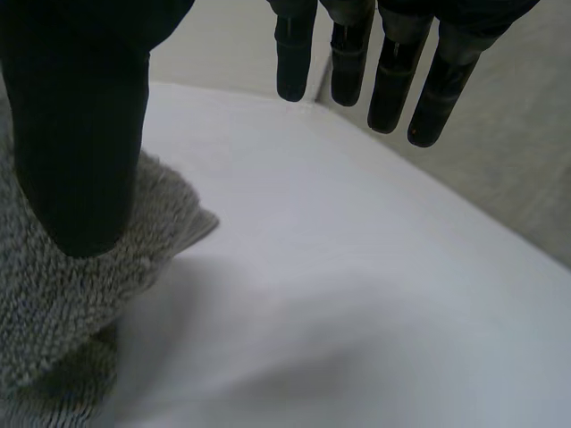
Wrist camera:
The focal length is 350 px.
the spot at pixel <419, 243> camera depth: 44 centimeters.
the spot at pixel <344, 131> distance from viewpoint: 77 centimeters.
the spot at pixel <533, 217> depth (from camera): 54 centimeters.
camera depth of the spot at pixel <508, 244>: 52 centimeters.
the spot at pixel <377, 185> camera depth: 56 centimeters.
